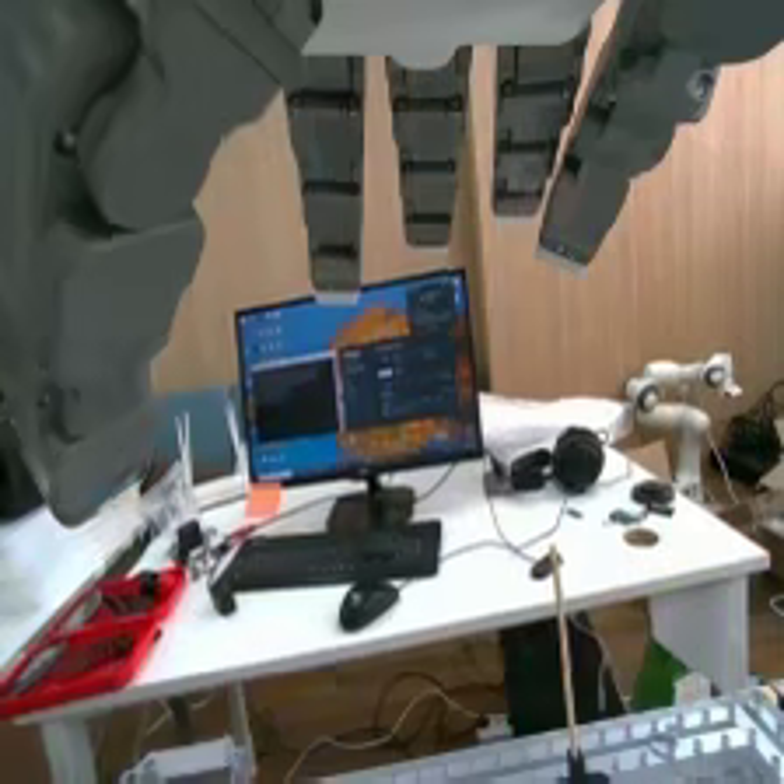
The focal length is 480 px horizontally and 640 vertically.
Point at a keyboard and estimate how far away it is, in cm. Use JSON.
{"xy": [411, 551], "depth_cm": 91.2}
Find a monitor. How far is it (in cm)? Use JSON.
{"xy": [386, 383], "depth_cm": 108.0}
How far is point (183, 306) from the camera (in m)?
2.698
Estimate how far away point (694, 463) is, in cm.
251.2
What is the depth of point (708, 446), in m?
2.784
